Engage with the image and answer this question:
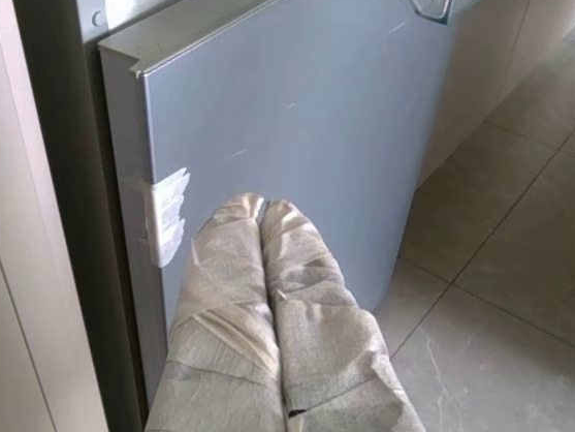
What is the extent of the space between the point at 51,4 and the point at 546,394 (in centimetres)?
108.3

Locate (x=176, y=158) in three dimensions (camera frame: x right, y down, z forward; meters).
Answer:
(-0.088, -0.044, 0.521)

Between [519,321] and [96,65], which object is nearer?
[96,65]

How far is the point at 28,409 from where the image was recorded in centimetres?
62.9

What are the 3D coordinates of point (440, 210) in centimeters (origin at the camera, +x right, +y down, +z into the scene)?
(32.7, -1.1, 156.5)

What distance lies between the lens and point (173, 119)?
0.498 metres

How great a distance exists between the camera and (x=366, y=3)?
0.677 meters

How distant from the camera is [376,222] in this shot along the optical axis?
104.9 centimetres

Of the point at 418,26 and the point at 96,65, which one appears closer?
the point at 96,65

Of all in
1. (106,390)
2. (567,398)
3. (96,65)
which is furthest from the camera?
(567,398)

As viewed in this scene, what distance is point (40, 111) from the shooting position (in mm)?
515

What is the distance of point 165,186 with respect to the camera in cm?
52.4

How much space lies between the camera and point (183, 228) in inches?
22.66

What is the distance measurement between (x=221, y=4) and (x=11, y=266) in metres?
0.264

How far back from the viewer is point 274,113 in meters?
0.622

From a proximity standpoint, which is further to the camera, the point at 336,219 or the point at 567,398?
the point at 567,398

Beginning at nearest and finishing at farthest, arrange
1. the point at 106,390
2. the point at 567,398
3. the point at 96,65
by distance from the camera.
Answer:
the point at 96,65 < the point at 106,390 < the point at 567,398

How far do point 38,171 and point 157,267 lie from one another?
0.129 m

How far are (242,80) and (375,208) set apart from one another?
1.624 ft

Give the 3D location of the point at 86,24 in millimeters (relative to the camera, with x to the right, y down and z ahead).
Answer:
(-141, -133, 464)

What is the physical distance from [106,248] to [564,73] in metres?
1.751

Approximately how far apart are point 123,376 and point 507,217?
1.070m

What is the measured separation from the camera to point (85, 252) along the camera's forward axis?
60.8 cm
